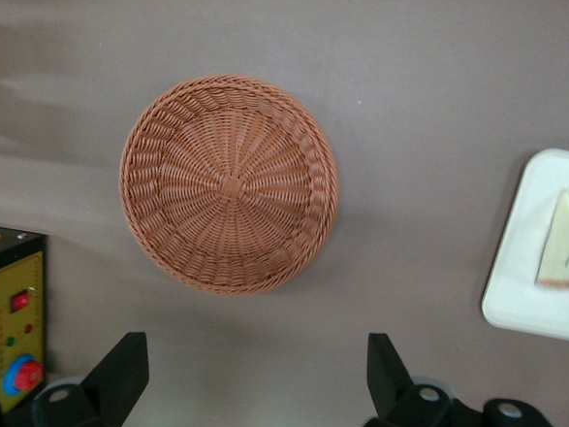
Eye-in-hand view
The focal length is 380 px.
estimated depth of the control box located at (10, 320) (cm): 53
depth reading for the spot at (388, 415) (cm): 9
the basket located at (230, 184) to the tray located at (528, 301) dist (cm): 48
estimated depth of the spot at (460, 249) (cm): 55
3D dist the control box located at (10, 320) to the spot at (10, 139) (cm): 26
range the spot at (519, 313) to the spot at (388, 415) (cm): 58
depth at the tray located at (528, 301) (cm): 56
